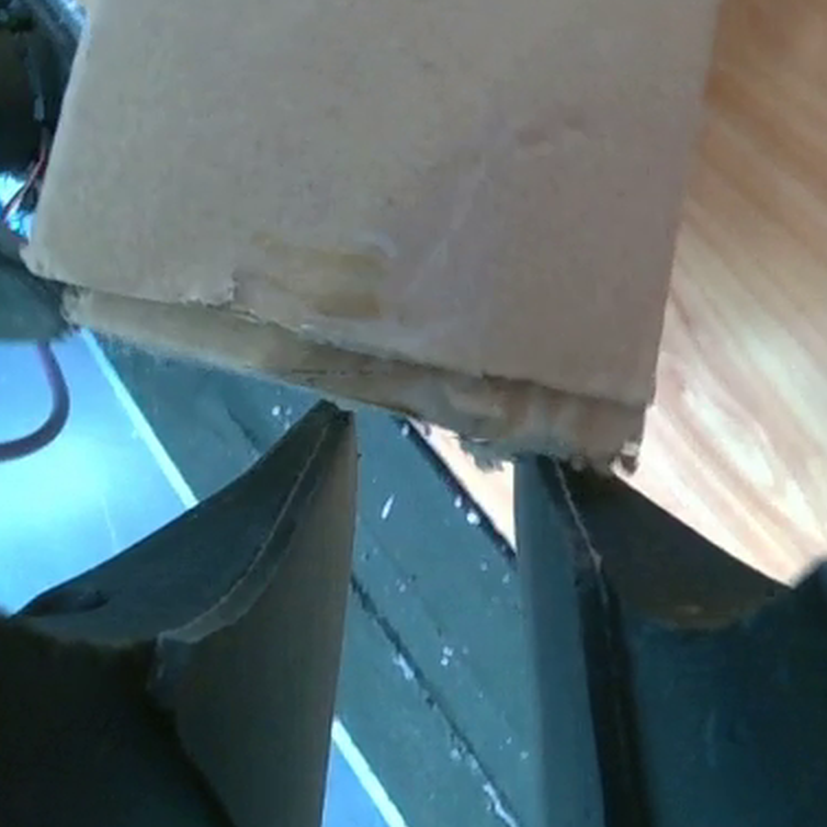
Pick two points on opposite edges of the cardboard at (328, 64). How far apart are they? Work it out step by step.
True size ~ 6.8 cm
Edges: (88, 21), (696, 132)
Apparent size = sqrt((696 - 88)**2 + (132 - 21)**2) = 618 px
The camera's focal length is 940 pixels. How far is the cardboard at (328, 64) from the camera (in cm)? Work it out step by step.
Depth = focal length * true size / apparent size = 940 * 6.8 / 618 = 10.3 cm
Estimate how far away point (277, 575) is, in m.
0.080
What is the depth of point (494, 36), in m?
0.101
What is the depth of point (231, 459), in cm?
33.9
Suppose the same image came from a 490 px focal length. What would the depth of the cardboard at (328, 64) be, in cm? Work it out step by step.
Depth = focal length * true size / apparent size = 490 * 6.8 / 618 = 5.4 cm
